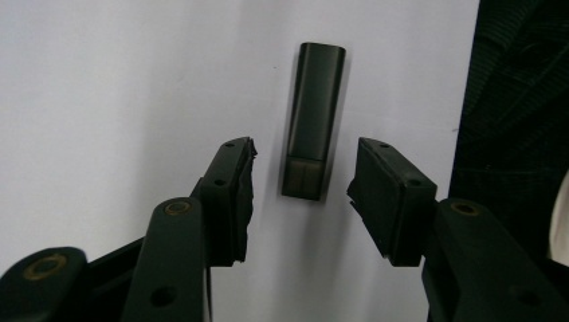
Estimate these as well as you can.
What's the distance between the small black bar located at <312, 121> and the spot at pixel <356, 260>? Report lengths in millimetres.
~62 mm

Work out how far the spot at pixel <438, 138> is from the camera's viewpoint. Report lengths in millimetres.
~122 mm

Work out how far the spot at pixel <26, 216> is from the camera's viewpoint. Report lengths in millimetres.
~129 mm

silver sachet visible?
no

